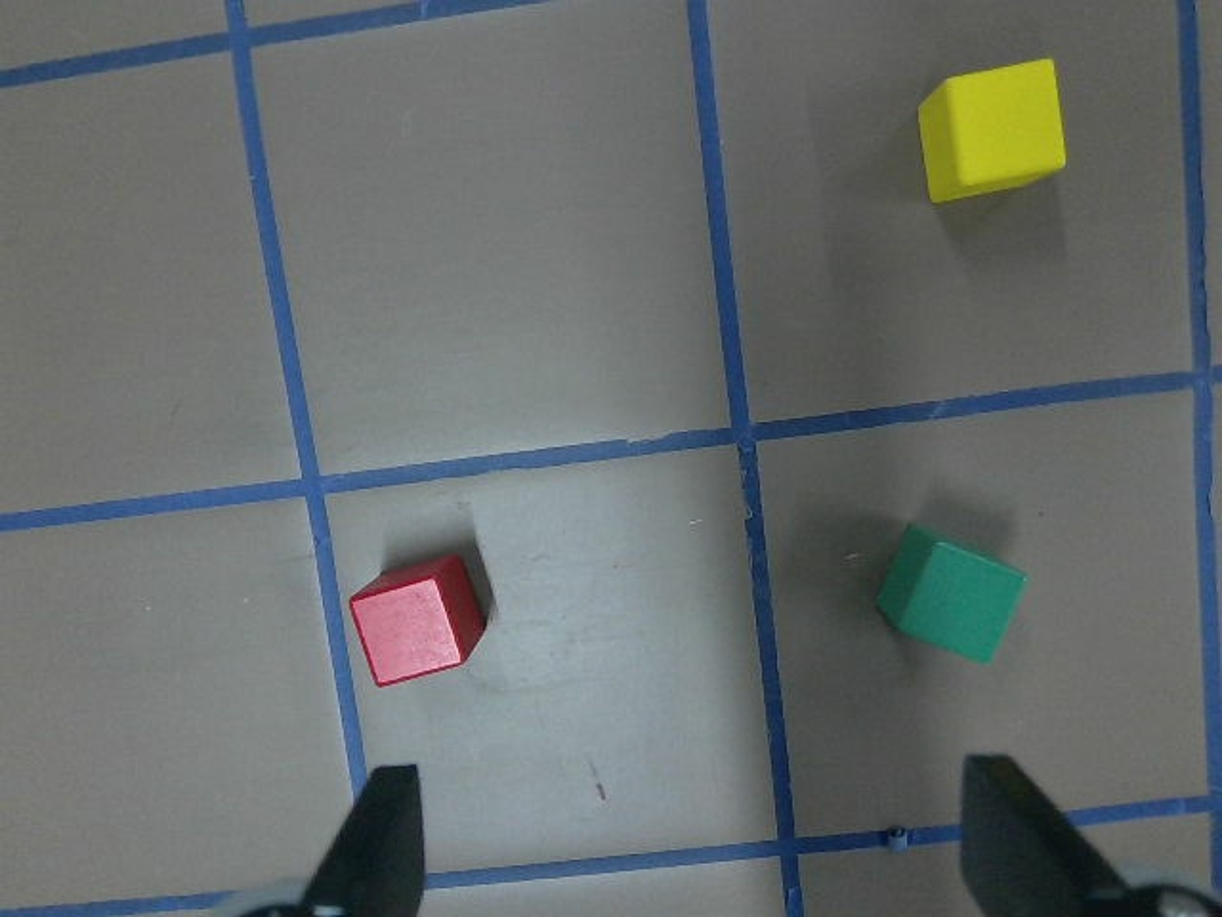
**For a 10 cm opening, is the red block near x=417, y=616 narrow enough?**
Yes.

